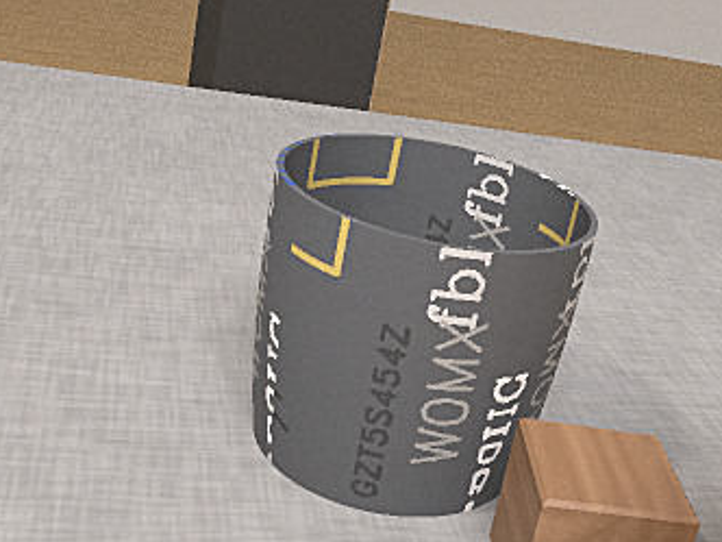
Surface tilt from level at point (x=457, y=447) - 84 deg
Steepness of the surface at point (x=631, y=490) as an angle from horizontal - 0 deg
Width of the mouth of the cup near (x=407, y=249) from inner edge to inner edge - 3.2 inches
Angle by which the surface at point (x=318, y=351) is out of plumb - 3 deg
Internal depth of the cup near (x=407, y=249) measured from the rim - 2.8 inches
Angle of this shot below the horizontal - 23 deg
